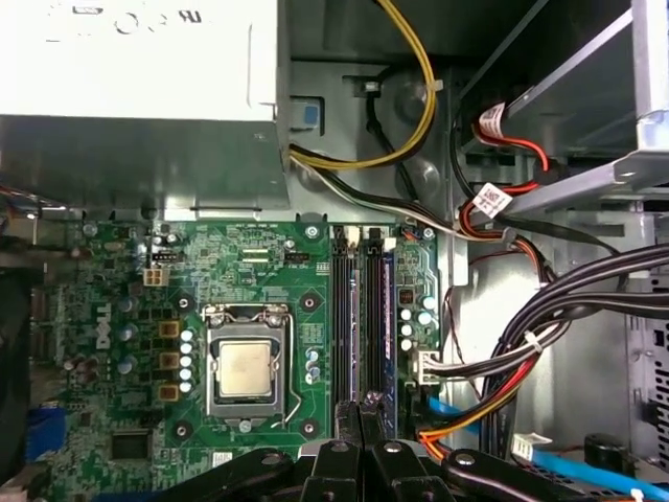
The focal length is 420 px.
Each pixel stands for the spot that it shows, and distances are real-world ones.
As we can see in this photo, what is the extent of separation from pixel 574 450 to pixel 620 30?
246mm

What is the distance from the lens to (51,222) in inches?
9.29

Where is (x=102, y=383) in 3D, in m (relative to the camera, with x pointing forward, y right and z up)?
(0.240, -0.135, -0.074)

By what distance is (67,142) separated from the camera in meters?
0.133

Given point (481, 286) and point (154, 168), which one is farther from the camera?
point (481, 286)

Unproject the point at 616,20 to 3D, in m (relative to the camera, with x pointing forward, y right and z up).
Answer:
(0.136, 0.094, 0.078)

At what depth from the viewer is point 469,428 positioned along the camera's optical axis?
0.218 metres

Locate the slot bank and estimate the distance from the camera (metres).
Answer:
(341, 313), 0.249 metres

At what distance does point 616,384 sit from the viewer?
11.16 inches

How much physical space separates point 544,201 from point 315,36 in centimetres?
16.5

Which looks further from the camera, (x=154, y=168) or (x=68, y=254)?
(x=68, y=254)

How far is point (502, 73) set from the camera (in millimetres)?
215

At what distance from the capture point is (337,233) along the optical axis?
0.817ft

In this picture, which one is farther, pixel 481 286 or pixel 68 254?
pixel 481 286

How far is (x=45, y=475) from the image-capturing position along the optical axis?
0.232 meters

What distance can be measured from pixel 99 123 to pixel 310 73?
7.20 inches

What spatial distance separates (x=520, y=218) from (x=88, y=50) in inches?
7.09

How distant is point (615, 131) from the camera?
0.225 meters

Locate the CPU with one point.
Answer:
[245, 369]
